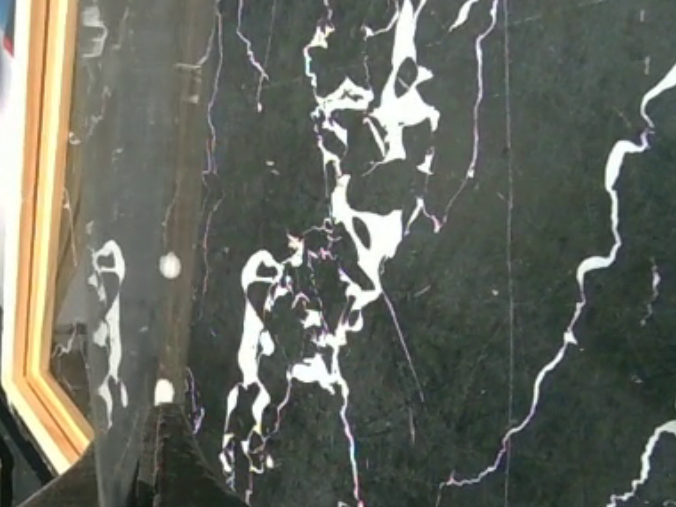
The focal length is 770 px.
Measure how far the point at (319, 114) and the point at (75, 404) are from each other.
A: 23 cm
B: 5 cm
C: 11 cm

A: 23 cm

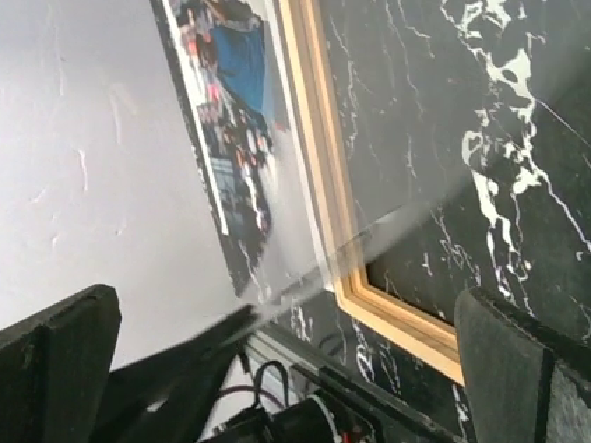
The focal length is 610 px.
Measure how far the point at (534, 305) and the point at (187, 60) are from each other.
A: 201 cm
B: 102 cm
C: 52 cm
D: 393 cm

C: 52 cm

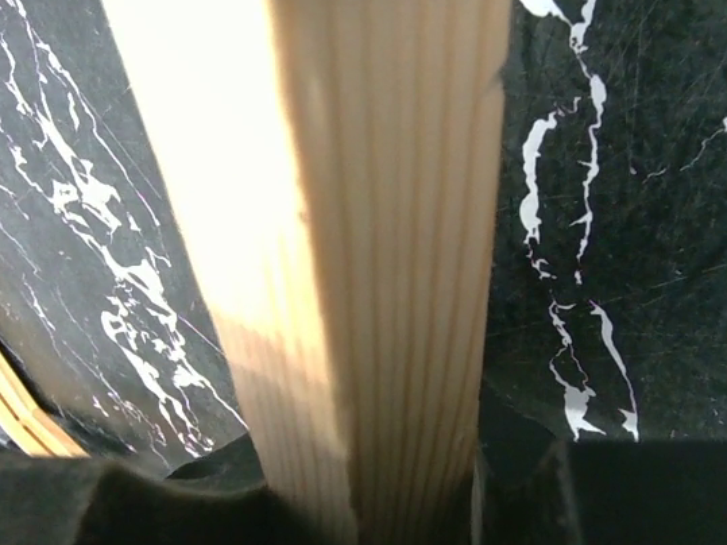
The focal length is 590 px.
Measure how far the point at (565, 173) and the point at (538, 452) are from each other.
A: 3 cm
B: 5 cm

B: 5 cm

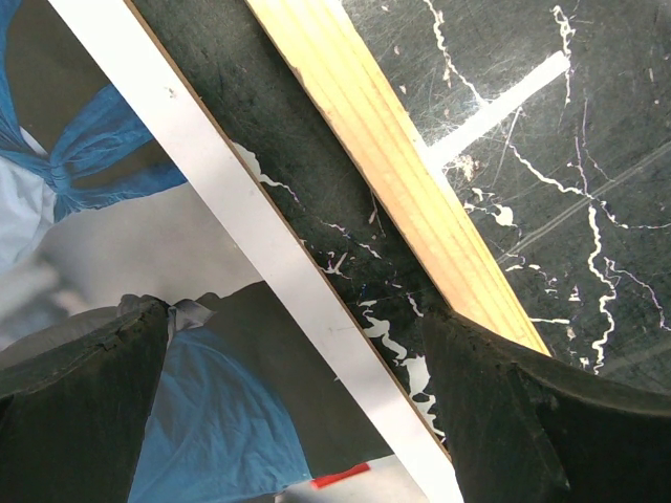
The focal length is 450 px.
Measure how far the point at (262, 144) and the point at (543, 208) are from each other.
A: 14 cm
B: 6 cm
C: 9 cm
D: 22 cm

C: 9 cm

